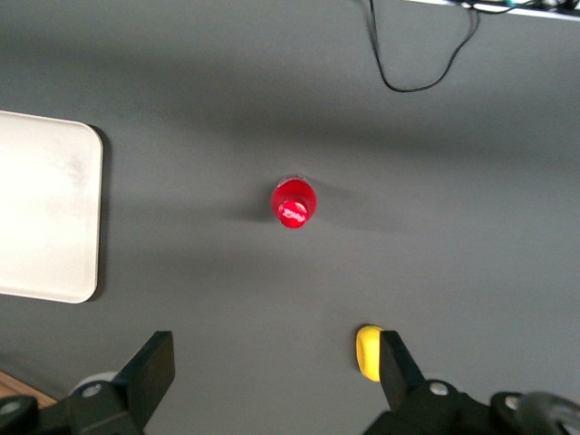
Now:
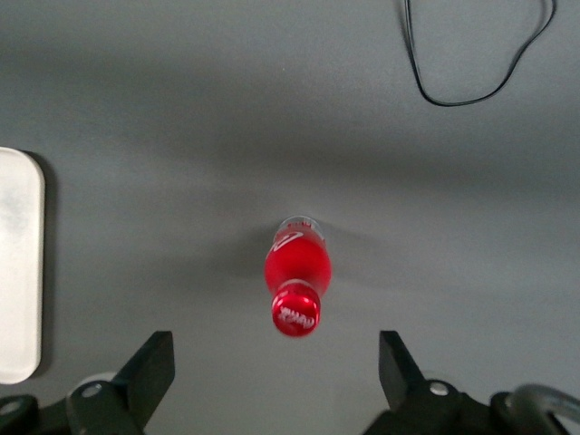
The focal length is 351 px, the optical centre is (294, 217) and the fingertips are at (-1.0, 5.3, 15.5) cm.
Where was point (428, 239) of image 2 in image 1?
[392, 192]
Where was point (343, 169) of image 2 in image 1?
[327, 138]
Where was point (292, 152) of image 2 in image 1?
[289, 126]
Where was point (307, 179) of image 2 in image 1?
[300, 146]
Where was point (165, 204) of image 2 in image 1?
[193, 165]
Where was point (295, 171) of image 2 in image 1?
[292, 140]
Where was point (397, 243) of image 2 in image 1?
[369, 195]
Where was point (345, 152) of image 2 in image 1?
[329, 126]
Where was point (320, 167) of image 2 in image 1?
[310, 137]
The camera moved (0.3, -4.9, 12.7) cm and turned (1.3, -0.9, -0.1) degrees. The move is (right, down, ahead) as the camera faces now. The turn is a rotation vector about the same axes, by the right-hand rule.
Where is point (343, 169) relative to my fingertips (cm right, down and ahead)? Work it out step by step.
Same point in image 1: (327, 138)
Lens distortion: small
Without the rotation = (327, 138) rotated by (-1.3, 0.9, 0.1) degrees = (333, 146)
Parallax in y = 146 - 169 = -23 px
Pixels from centre = 146 - 217 = -71 px
Depth = (focal length * move down - pixels from centre * move ahead) / parallax = (351 * (-4.9) - (-71) * 12.7) / (-23) = (-1719.9 - (-901.7)) / (-23) = -818.2 / (-23) = 35.6 cm
Right of the camera = (x - centre x) * depth / focal length = (343 - 294) * 35.6 / 351 = 5.0 cm
Down from the camera = (y - centre y) * depth / focal length = (169 - 217) * 35.6 / 351 = -4.9 cm
Offset = (right, down, depth) - fingertips = (5.0, -4.9, 35.6) - (-1.0, 5.3, 15.5) = (6.0, -10.2, 20.1) cm
If I closed now, would that point be between the fingertips? no
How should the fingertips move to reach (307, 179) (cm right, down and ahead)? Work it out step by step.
Same point in image 1: (300, 146)
Lens distortion: small
Without the rotation = (300, 146) rotated by (-1.3, 0.9, 0.1) degrees = (306, 154)
Parallax in y = 154 - 179 = -25 px
Pixels from centre = 154 - 217 = -63 px
Depth = (focal length * move down - pixels from centre * move ahead) / parallax = (351 * (-4.9) - (-63) * 12.7) / (-25) = (-1719.9 - (-800.1)) / (-25) = -919.8 / (-25) = 36.8 cm
Right of the camera = (x - centre x) * depth / focal length = (307 - 294) * 36.8 / 351 = 1.4 cm
Down from the camera = (y - centre y) * depth / focal length = (179 - 217) * 36.8 / 351 = -4.0 cm
Offset = (right, down, depth) - fingertips = (1.4, -4.0, 36.8) - (-1.0, 5.3, 15.5) = (2.4, -9.3, 21.3) cm
If I closed now, would that point be between the fingertips? no
